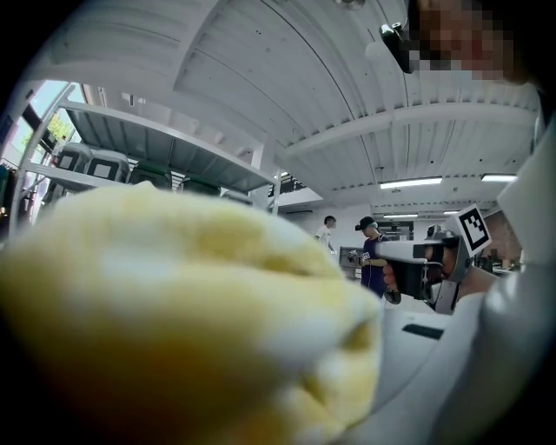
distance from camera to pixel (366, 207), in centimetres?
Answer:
About 382.0 cm.
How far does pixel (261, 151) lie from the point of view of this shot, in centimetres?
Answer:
It's 172.8 cm away.
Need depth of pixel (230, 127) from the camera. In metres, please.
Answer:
Approximately 1.429 m.
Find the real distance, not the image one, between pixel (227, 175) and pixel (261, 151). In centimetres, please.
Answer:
Roughly 79.7 cm.
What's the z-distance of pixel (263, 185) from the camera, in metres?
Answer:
It's 1.367 m away.
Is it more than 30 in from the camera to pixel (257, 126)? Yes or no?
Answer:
Yes.
